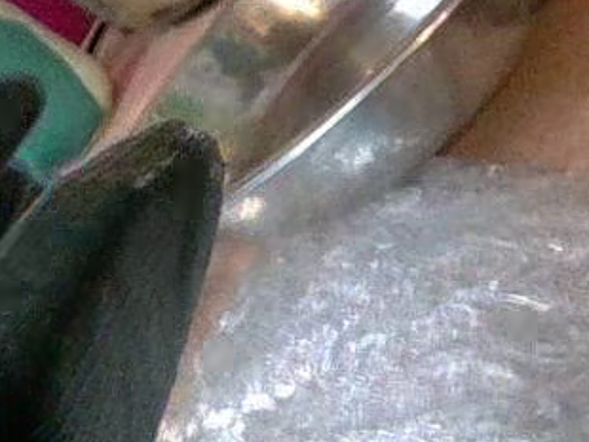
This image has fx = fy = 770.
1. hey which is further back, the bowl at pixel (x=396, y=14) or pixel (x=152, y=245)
bowl at pixel (x=396, y=14)
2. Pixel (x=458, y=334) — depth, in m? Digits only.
0.127
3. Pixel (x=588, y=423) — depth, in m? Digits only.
0.100
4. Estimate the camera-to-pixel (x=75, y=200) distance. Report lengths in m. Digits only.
0.076
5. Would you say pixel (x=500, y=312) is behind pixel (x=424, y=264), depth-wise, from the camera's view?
No.
